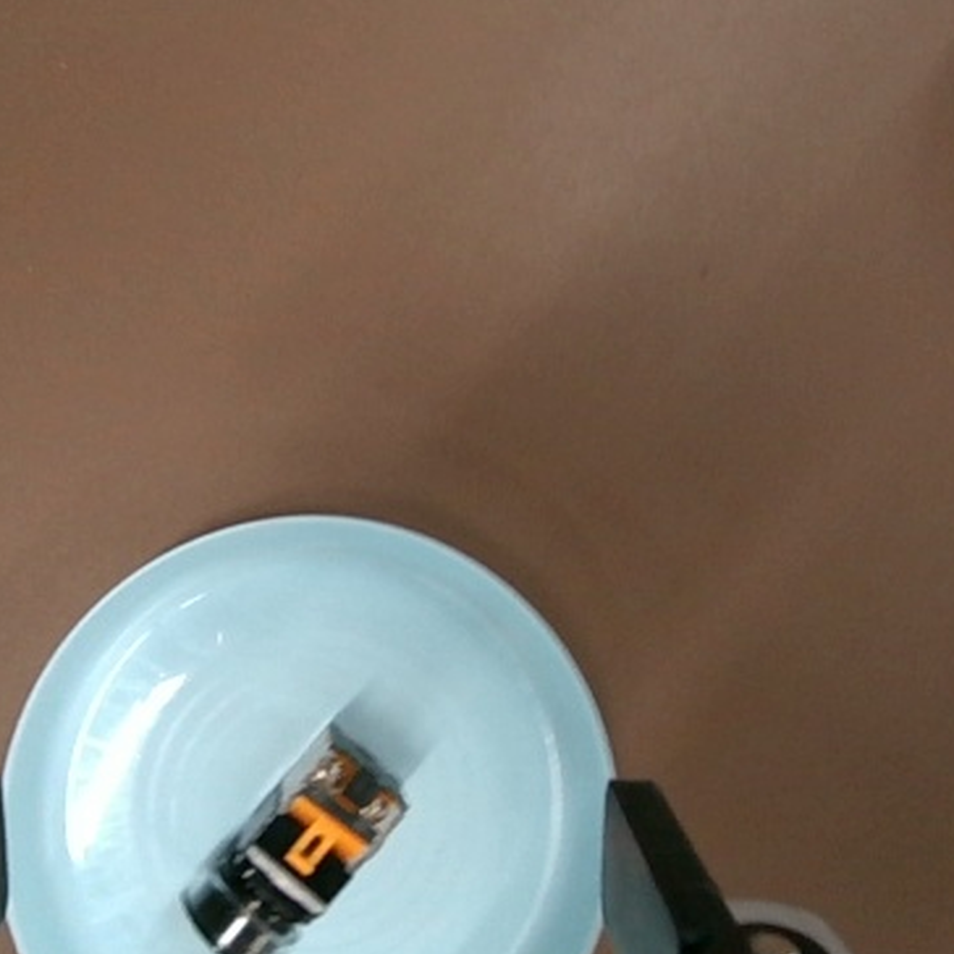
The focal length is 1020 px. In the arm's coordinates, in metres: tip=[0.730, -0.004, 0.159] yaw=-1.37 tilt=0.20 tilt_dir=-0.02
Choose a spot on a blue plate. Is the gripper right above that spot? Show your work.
Blue plate: at (271, 630)
Going straight down, the gripper lands at: (317, 704)
Error right in the picture ≈ -0.014 m
Error up in the picture ≈ 0.023 m
Picture right, in the arm's axes = (cos(yaw), sin(yaw)) = (cos(-1.37), sin(-1.37)) = (0.199, -0.980)
Picture up, in the arm's axes = (-sin(yaw), cos(yaw)) = (0.980, 0.199)
Move = error right * picture right + error up * picture up = -0.014 * (0.199, -0.980) + 0.023 * (0.980, 0.199) = (0.020, 0.018) m
New position = tip + move = (0.730, -0.004) + (0.020, 0.018) = (0.750, 0.014) m
Length of the move = sqrt(0.020^2 + 0.018^2) = 0.027 m
Lined up (within 0.02 m)? 0.027 >= 0.02, so no
